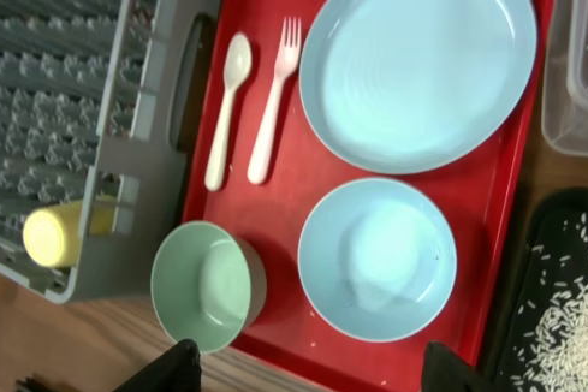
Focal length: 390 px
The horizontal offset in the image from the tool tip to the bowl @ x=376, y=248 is 55 mm to the right.
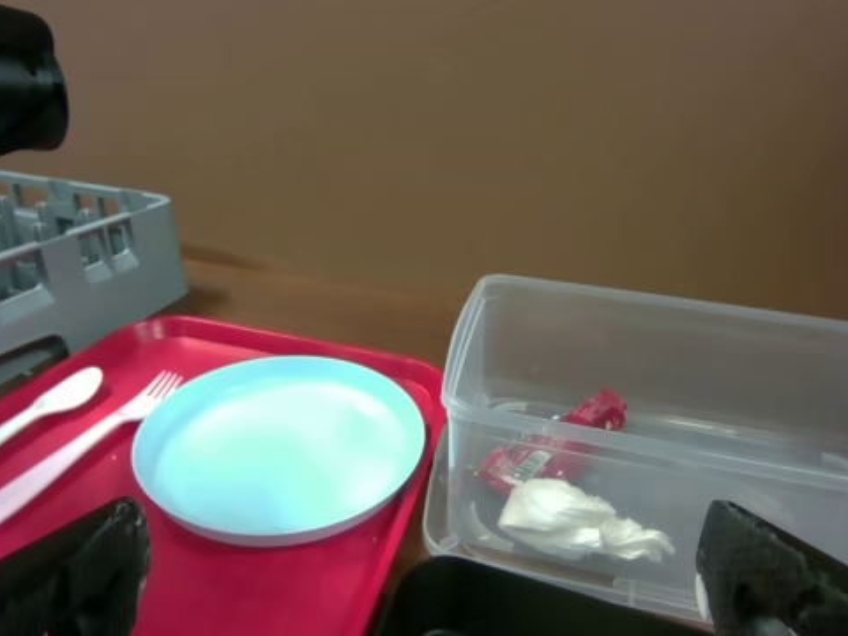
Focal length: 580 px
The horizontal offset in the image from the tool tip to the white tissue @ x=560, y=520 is 70 mm to the right.
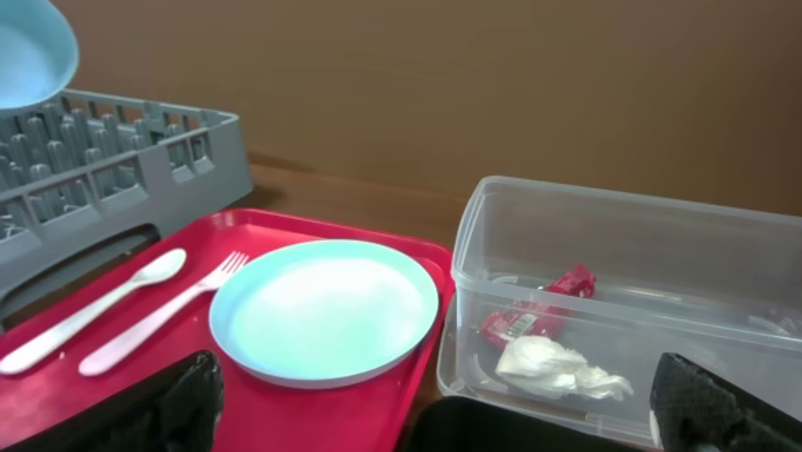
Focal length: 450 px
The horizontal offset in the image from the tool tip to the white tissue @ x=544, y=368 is 70 mm to the right.
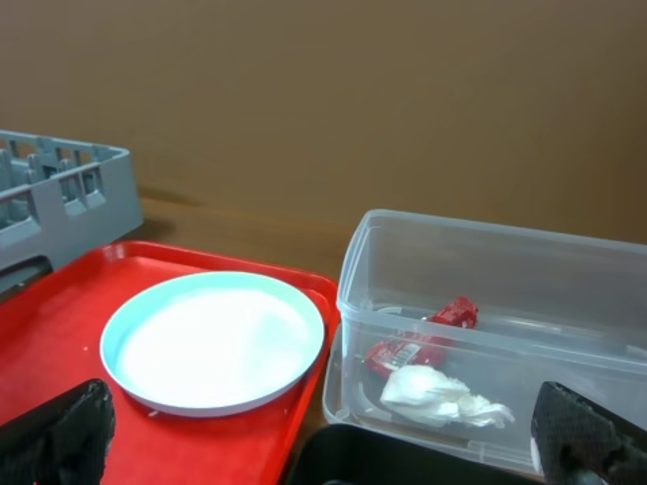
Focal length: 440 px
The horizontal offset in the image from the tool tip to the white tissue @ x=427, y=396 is 70 mm to the right.
